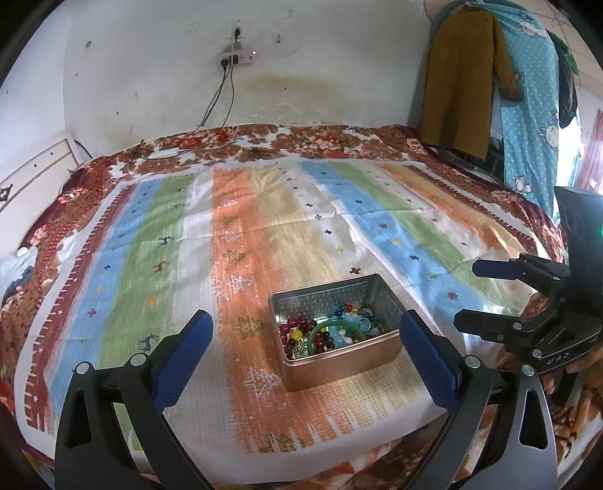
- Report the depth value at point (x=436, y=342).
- The range from the camera to point (x=436, y=342) is 0.078 meters.
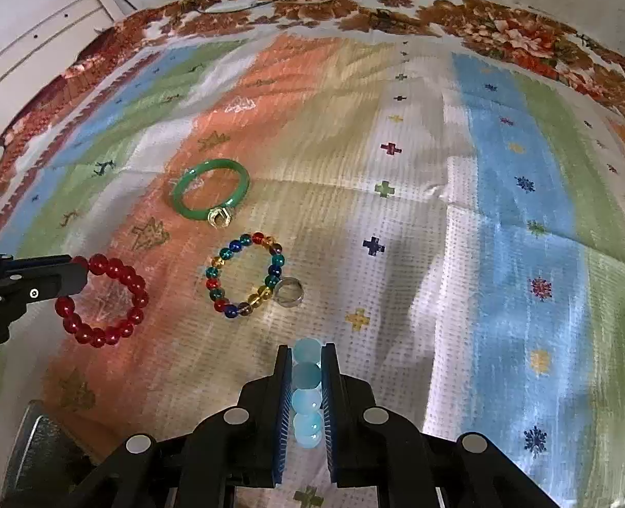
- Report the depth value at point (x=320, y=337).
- The range from the camera to point (x=320, y=337) is 0.200 meters.
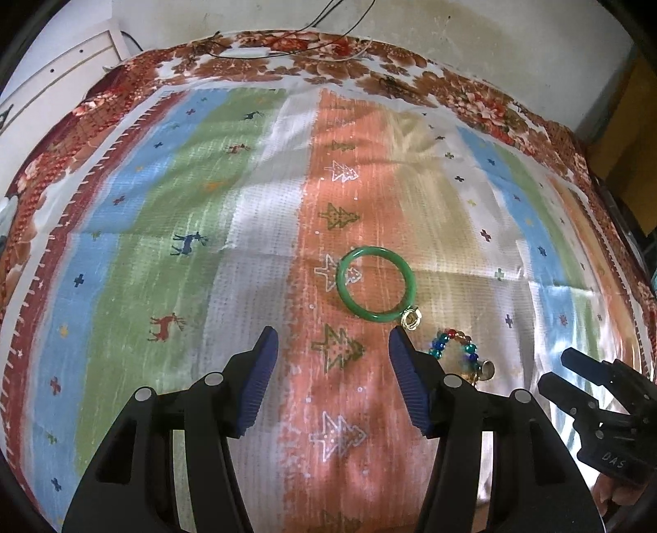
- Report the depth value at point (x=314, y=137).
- The range from the camera to point (x=314, y=137) is 0.328 meters.
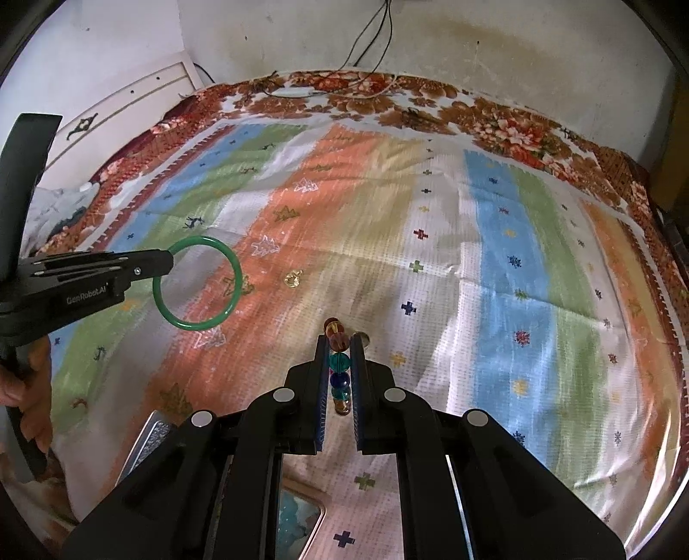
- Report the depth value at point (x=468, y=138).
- The range from the camera to point (x=468, y=138) is 0.558 meters.
